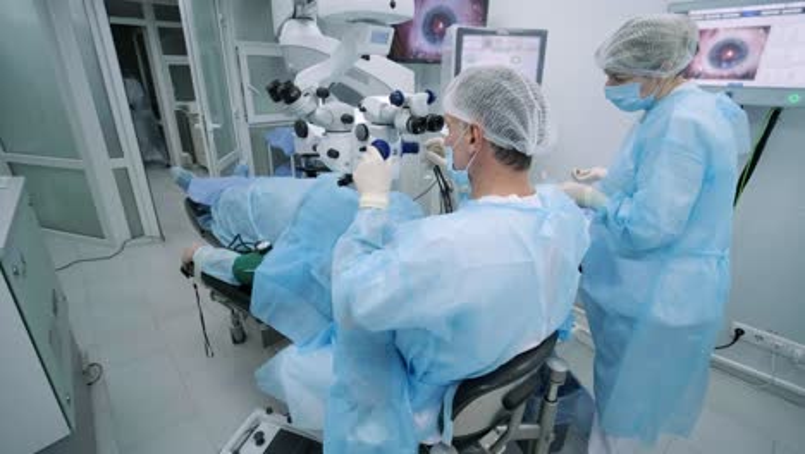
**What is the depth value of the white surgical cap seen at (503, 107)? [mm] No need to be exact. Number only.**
1066

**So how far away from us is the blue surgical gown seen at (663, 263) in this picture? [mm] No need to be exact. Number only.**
1404

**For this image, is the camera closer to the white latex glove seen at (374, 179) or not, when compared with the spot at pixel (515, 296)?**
no

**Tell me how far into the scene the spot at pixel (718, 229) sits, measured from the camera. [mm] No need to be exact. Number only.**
1382

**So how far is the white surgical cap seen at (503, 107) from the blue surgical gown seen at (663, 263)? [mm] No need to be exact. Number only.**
750

